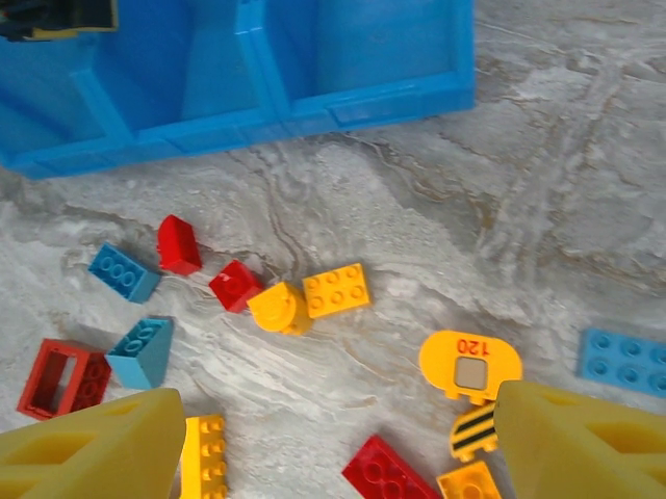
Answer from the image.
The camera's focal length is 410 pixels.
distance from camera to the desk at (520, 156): 32 centimetres
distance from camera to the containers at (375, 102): 31 centimetres
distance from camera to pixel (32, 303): 42 centimetres
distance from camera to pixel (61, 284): 42 centimetres
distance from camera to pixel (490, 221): 31 centimetres
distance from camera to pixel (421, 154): 34 centimetres
